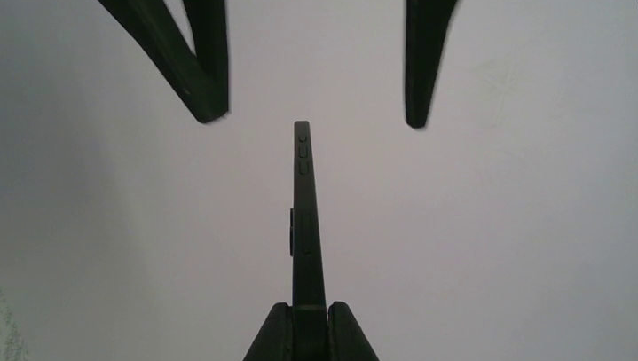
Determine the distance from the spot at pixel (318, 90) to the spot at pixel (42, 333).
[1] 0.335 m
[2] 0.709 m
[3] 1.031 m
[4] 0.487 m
4
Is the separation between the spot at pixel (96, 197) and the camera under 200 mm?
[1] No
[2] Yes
1
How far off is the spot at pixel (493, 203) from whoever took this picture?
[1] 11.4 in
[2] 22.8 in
2
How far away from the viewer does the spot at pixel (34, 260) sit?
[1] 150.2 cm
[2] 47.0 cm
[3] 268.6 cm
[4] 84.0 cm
2
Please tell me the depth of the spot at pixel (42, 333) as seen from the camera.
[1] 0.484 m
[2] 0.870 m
1
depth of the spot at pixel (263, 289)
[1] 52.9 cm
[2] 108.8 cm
1
